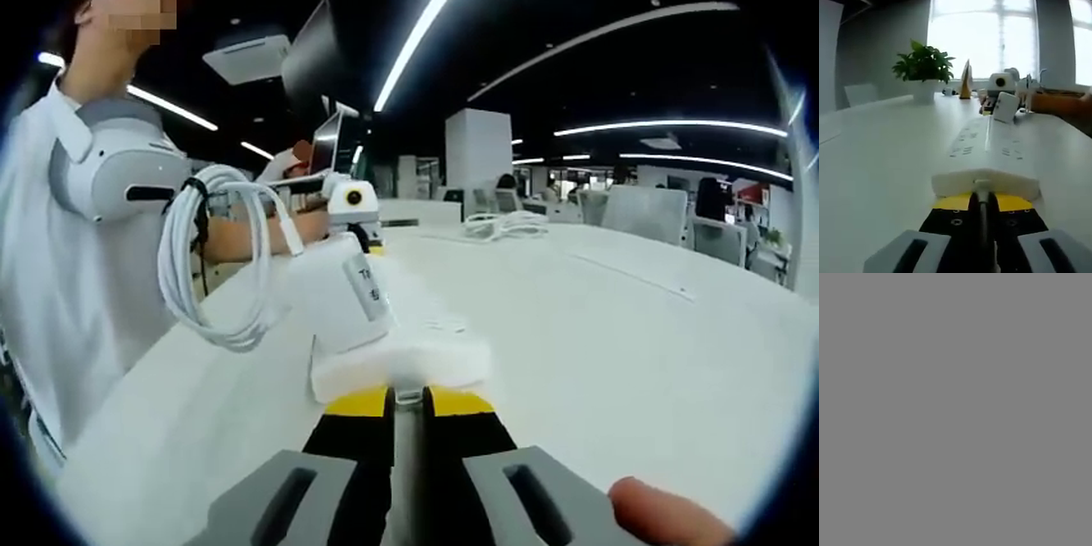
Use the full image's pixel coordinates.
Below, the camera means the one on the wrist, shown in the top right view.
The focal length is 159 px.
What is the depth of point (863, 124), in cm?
37.5
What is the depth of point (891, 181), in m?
0.147
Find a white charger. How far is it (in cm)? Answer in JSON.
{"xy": [1005, 107], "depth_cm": 32.7}
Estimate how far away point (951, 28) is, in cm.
223.7
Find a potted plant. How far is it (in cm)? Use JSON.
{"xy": [923, 68], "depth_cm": 80.6}
